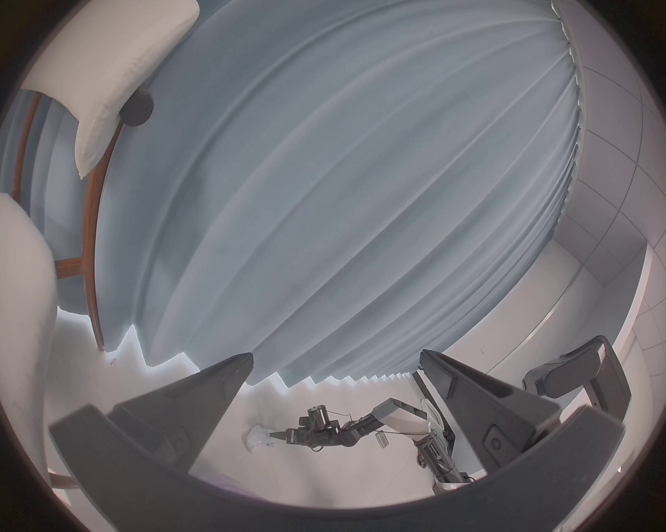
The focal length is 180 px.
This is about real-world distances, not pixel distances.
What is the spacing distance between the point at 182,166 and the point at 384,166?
355 millimetres

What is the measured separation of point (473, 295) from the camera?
0.918m

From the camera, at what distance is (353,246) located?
318mm

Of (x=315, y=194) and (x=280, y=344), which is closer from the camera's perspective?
(x=315, y=194)

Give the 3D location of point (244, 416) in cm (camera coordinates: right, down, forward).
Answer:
(-33.5, 56.3, 50.5)

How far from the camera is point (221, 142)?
0.700 feet

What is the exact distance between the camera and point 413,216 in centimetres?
40.1

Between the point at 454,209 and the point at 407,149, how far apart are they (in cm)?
20.2

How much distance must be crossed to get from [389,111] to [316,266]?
1.064 ft

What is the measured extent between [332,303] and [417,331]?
2.283ft

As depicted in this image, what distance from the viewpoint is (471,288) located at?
82.3 centimetres

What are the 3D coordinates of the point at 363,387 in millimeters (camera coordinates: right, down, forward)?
(230, 909, 1188)

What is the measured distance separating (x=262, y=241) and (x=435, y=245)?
399mm

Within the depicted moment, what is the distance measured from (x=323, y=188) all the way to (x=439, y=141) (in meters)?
0.238

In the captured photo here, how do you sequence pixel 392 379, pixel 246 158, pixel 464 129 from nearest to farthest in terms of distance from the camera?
pixel 246 158
pixel 464 129
pixel 392 379

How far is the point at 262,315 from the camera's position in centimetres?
38.2

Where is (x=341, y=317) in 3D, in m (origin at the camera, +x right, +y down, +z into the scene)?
(0.023, 0.137, 0.478)

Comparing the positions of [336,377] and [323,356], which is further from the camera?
[336,377]

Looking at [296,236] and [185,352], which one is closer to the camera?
[296,236]

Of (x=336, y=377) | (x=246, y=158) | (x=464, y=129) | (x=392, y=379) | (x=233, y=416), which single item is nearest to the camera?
(x=246, y=158)

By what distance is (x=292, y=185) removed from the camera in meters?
0.281

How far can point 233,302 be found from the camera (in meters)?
0.400

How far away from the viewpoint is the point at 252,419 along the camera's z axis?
1.702 ft
